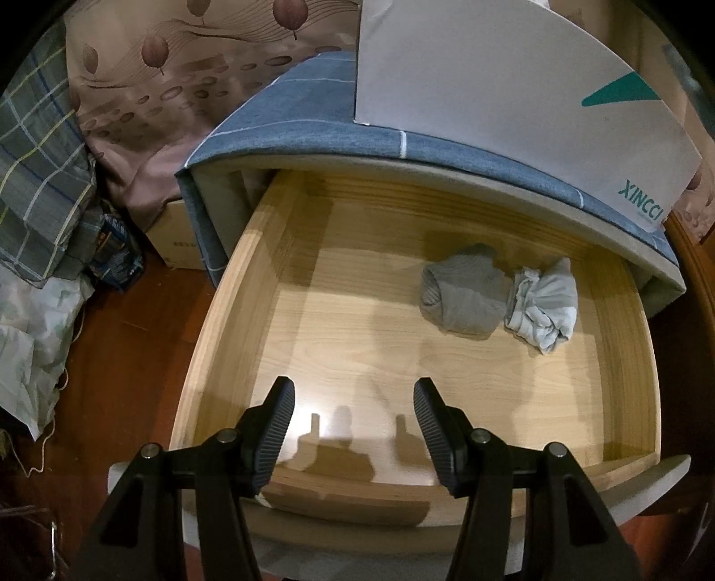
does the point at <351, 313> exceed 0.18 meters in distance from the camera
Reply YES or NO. YES
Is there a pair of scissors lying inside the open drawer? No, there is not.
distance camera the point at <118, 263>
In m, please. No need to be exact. 0.53 meters
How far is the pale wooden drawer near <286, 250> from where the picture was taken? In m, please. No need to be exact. 0.25 meters
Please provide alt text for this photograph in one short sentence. Two black gripper fingers reach over an open wooden drawer holding two bundles of grey fabric.
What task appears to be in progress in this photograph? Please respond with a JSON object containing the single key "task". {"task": "placing rolled fabric items into a drawer or taking them out"}
